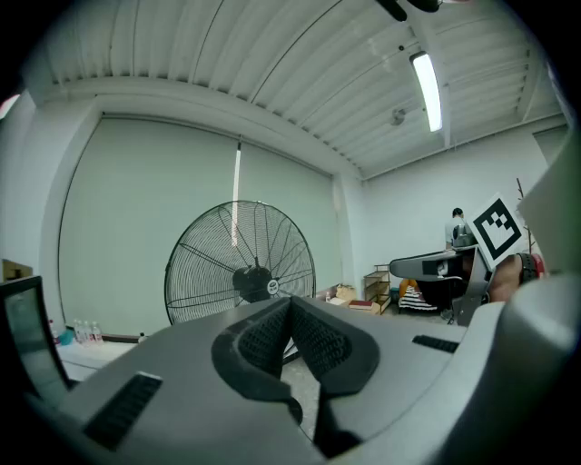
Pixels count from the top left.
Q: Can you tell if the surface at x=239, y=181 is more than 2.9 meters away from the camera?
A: No
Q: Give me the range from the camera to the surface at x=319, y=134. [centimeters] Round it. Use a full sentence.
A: From the lens, the surface at x=319, y=134 is about 204 centimeters away.
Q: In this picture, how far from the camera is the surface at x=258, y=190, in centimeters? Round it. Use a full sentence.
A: The range from the camera to the surface at x=258, y=190 is 159 centimeters.
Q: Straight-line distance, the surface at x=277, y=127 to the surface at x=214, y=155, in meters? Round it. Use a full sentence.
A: Taking depth into account, the surface at x=277, y=127 and the surface at x=214, y=155 are 0.91 meters apart.
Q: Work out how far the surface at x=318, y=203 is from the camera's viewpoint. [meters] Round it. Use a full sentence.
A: The z-distance from the camera to the surface at x=318, y=203 is 2.25 meters.
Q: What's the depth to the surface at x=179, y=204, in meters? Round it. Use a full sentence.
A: From where the picture was taken, the surface at x=179, y=204 is about 1.06 meters away.
